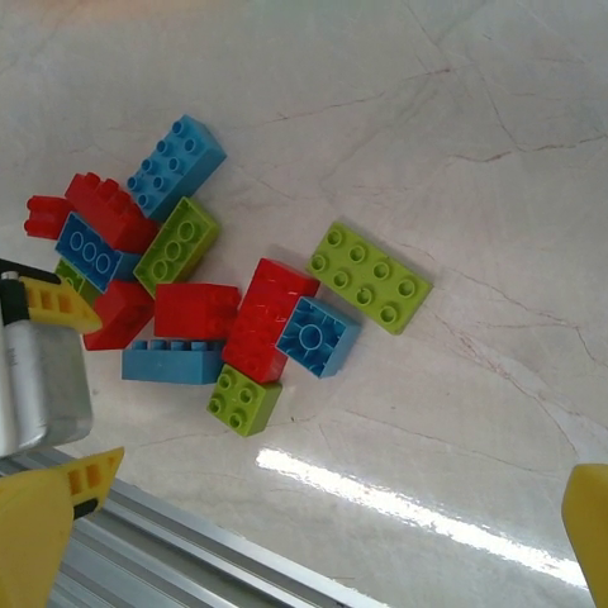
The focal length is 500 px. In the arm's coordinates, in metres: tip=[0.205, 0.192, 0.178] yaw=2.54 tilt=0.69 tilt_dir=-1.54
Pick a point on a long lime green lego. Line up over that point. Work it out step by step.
Long lime green lego: pixel (190, 231)
Spot straight below the gripper: (464, 402)
Gap right in the image: about -0.165 m
Gap up in the image: about 0.103 m
Image right, in the arm's axes = (cos(yaw), sin(yaw)) = (cos(2.54), sin(2.54)) = (-0.824, 0.566)
Image up, in the arm's axes = (-sin(yaw), cos(yaw)) = (-0.566, -0.824)
Move = gap right * image right + gap up * image up = -0.165 * (-0.824, 0.566) + 0.103 * (-0.566, -0.824) = (0.078, -0.178) m
Target = tip + move = (0.205, 0.192) + (0.078, -0.178) = (0.283, 0.014) m
Distance to move = sqrt(0.078^2 + (-0.178)^2) = 0.194 m
Already lined up (within 0.02 m)? 0.194 >= 0.02, so no
